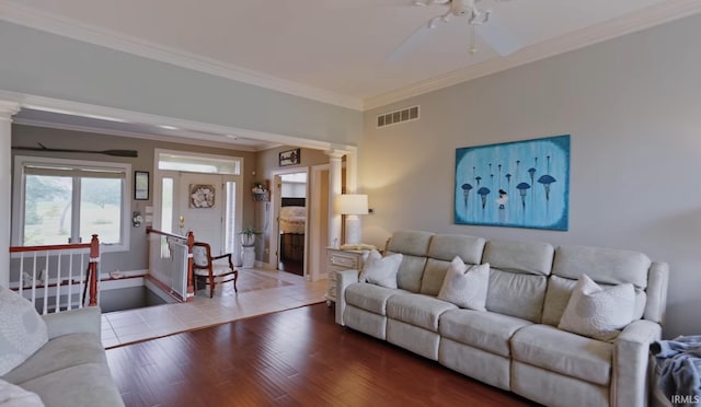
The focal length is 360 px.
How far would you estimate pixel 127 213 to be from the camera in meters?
6.49

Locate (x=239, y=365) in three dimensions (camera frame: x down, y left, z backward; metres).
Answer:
(1.35, 0.92, -2.97)

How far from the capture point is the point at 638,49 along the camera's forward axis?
9.70 feet

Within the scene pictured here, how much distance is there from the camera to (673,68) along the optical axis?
110 inches

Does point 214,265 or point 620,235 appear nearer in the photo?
point 620,235

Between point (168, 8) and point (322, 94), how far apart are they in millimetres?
2343

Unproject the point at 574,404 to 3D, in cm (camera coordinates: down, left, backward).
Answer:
(126, -141, -225)

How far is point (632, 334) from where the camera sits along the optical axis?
215cm

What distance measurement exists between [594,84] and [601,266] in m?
1.62

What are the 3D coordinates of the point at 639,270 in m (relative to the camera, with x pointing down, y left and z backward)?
(0.50, -2.13, -2.63)

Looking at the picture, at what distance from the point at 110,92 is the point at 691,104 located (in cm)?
498

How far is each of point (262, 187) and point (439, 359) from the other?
5.65 meters

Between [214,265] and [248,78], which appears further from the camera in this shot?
[214,265]

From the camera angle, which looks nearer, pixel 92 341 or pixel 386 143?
pixel 92 341

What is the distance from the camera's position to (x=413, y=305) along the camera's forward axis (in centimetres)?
319

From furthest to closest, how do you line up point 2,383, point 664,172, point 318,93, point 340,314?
point 318,93
point 340,314
point 664,172
point 2,383

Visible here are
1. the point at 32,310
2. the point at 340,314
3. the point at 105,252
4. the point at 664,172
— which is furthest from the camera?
the point at 105,252

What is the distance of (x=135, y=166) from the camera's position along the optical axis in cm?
656

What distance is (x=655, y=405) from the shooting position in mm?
2125

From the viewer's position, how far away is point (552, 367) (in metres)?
2.33

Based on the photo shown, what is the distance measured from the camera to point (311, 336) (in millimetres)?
3643

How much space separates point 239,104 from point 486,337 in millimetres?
3587

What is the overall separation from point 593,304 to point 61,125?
749 cm
